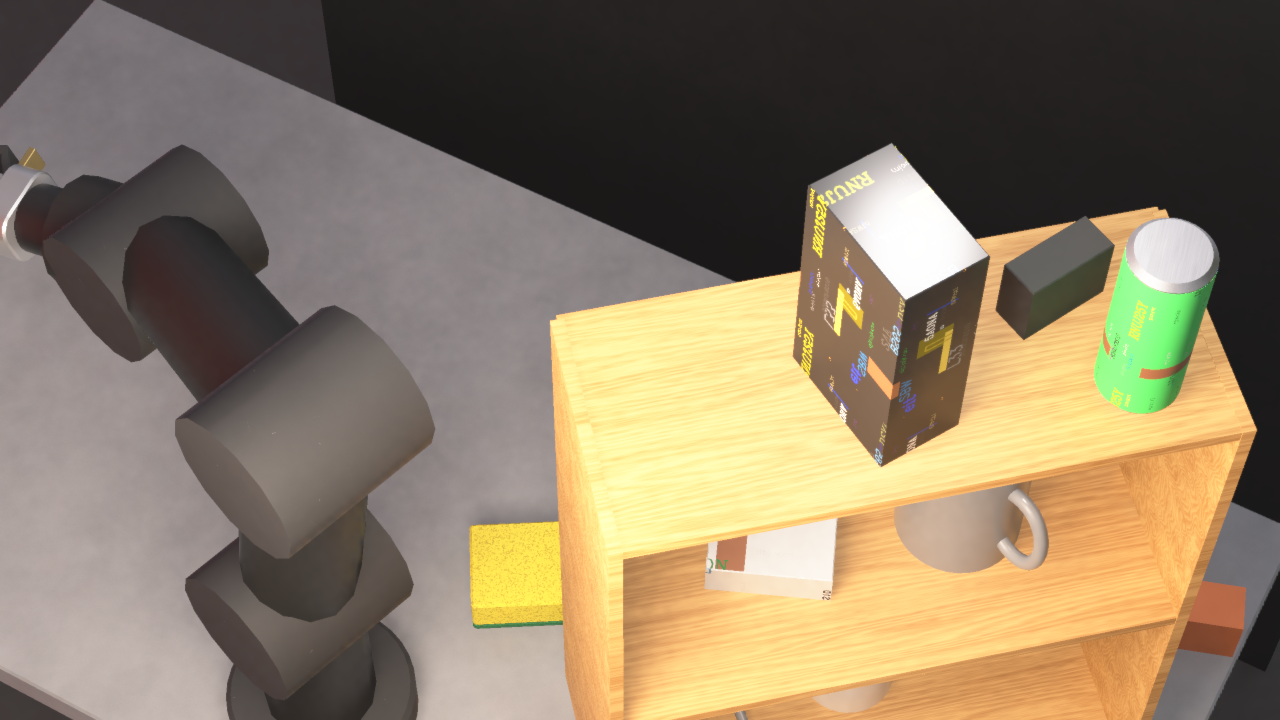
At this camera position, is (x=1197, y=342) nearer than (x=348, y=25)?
Yes

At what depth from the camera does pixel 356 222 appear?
7.519ft

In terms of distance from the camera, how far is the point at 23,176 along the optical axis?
1952 millimetres

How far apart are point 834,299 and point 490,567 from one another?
0.600 m

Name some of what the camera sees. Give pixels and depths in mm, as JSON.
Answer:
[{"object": "can", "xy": [1155, 314], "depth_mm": 1532}]

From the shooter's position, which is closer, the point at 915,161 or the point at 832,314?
the point at 832,314

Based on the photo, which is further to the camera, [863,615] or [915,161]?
[915,161]

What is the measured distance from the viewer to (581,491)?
1.658 m

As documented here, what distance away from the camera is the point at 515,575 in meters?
2.061

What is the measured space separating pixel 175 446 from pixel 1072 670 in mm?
731

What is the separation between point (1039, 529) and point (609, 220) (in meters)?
1.242

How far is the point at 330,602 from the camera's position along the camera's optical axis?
1.812m

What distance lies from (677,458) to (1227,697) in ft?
4.926

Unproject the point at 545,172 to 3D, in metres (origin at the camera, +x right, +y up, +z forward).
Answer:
(-0.102, 0.203, 2.917)

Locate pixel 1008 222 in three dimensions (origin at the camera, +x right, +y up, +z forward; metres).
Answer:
(0.352, 0.131, 2.576)

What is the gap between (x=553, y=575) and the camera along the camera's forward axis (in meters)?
2.061

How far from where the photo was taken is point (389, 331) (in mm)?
2230

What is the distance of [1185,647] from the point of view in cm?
206.5
